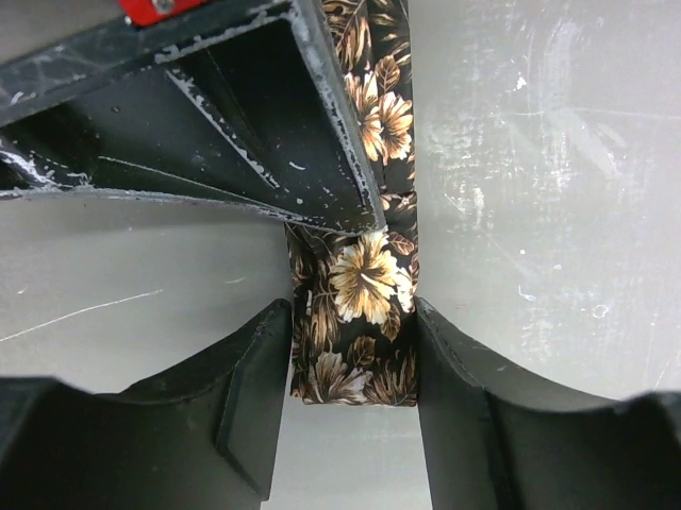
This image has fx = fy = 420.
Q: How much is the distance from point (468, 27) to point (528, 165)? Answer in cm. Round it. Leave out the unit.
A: 5
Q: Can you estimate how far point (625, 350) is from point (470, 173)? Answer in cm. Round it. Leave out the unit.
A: 9
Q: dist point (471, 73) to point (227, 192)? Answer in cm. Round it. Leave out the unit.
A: 8
